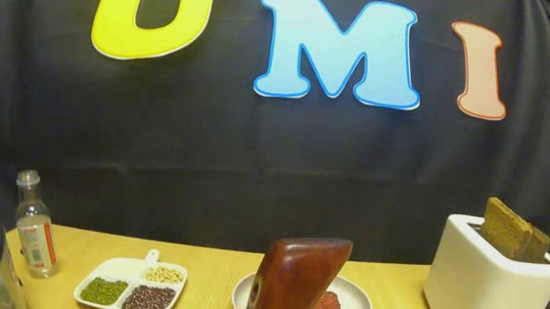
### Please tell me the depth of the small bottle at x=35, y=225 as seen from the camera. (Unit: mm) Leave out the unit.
389

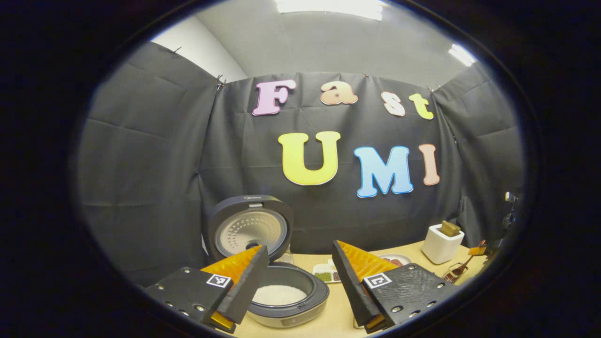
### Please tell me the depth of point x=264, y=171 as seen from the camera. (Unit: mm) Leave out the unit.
835

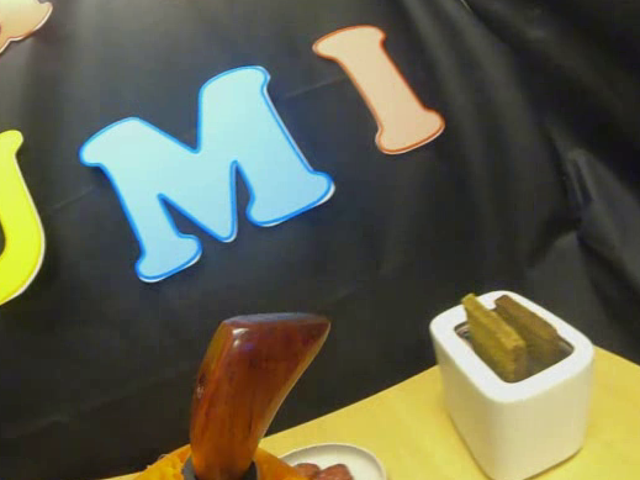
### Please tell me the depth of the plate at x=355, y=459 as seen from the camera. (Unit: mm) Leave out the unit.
460

